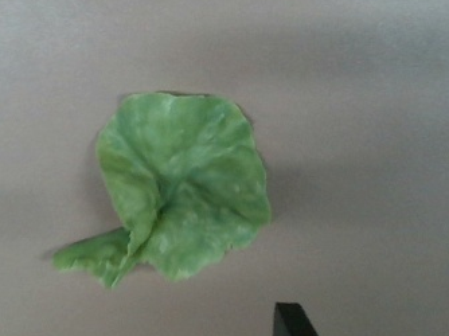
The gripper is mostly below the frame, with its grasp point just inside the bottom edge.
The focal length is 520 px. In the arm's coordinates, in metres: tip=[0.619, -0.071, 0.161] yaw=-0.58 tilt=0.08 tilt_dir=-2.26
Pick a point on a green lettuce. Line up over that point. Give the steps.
Green lettuce: pixel (183, 172)
Spot straight below the gripper: (137, 203)
Offset right in the image: about 0.027 m
Offset up in the image: about 0.014 m
Image right, in the arm's axes = (cos(yaw), sin(yaw)) = (cos(-0.58), sin(-0.58)) = (0.836, -0.548)
Image up, in the arm's axes = (-sin(yaw), cos(yaw)) = (0.548, 0.836)
Move = offset right * image right + offset up * image up = 0.027 * (0.836, -0.548) + 0.014 * (0.548, 0.836) = (0.030, -0.003) m
Target = tip + move = (0.619, -0.071) + (0.030, -0.003) = (0.649, -0.074) m
Distance to move = sqrt(0.030^2 + (-0.003)^2) = 0.030 m
Lined up before moving (within 0.02 m)? 0.030 >= 0.02, so no
